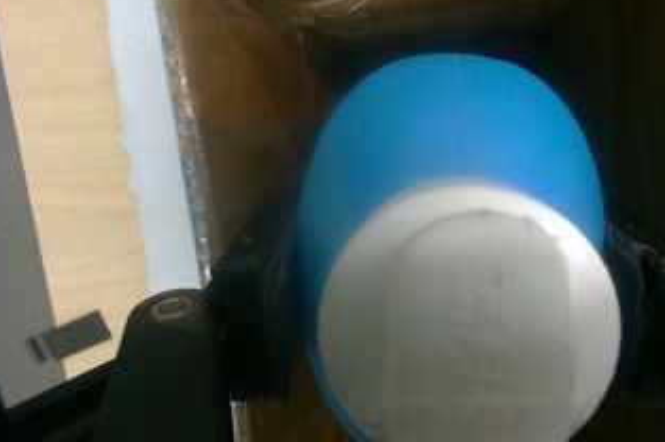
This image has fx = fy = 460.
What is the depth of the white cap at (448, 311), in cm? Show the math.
Actual span ≈ 4.0 cm
Edges: (321, 311), (617, 311)
Span in the image = 617 - 321 = 296 px
Depth = focal length * actual span / span in the image = 460 * 4.0 / 296 = 6.2 cm
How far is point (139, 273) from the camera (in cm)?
29.4
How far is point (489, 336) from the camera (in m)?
0.060
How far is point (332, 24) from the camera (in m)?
0.158
